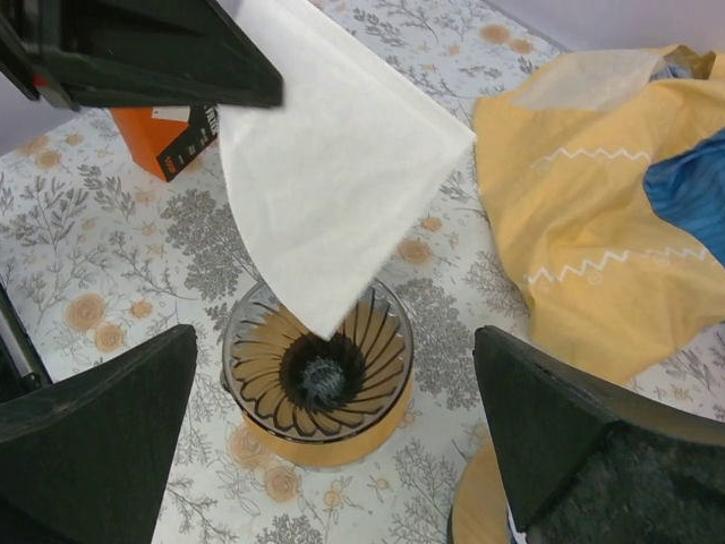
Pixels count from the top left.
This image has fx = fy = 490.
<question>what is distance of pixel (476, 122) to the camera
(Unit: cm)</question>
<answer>Pixel (476, 122) appears at a camera distance of 57.0 cm.</answer>
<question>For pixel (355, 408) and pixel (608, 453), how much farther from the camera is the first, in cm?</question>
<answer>The depth offset of pixel (355, 408) relative to pixel (608, 453) is 23.1 cm.</answer>
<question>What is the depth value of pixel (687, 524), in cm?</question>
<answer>Pixel (687, 524) appears at a camera distance of 6.2 cm.</answer>
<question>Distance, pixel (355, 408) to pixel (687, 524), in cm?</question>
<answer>The straight-line distance between pixel (355, 408) and pixel (687, 524) is 25.6 cm.</answer>
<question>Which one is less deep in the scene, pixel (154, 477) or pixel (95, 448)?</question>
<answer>For pixel (154, 477) versus pixel (95, 448), closer to the camera is pixel (95, 448).</answer>
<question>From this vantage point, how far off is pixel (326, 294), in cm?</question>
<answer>The camera is separated from pixel (326, 294) by 22.8 cm.</answer>
